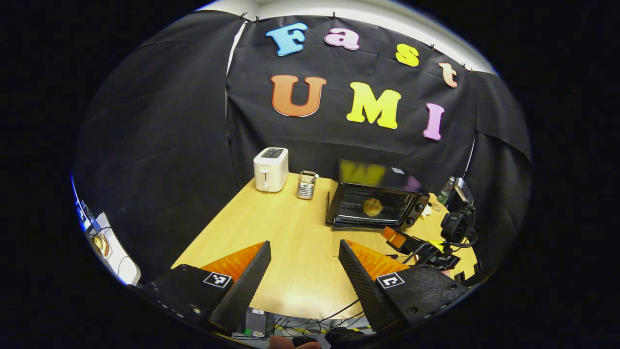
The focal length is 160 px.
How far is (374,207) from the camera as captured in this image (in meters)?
0.49

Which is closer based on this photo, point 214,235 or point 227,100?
point 214,235

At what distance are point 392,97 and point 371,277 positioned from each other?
1.05 meters

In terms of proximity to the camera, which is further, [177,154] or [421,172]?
[421,172]

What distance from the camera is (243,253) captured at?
0.11m

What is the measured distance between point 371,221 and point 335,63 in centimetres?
96.3

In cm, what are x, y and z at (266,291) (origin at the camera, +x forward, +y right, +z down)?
(25.8, -10.1, 30.3)

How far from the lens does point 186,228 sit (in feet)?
1.98

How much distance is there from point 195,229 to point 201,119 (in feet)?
2.24

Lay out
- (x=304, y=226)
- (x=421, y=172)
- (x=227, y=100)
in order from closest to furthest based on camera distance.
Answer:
(x=304, y=226) → (x=227, y=100) → (x=421, y=172)

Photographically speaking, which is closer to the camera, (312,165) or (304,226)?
(304,226)

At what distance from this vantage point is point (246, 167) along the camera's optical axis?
0.93 meters

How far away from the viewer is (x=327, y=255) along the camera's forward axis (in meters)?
0.39

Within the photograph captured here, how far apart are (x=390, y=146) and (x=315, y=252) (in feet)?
2.70

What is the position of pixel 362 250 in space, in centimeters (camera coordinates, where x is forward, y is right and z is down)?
(12.0, 4.8, 7.4)

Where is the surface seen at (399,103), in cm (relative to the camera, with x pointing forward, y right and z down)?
(75.2, 56.9, -53.0)

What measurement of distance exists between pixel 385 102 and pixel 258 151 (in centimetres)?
86.3

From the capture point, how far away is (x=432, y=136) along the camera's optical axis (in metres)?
0.76

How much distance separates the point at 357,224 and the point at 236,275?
0.47 meters

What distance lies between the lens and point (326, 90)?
29.61 inches

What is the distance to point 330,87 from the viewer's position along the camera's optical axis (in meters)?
0.74

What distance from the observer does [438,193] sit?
35.04 inches

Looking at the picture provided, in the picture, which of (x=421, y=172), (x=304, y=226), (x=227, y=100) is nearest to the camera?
(x=304, y=226)
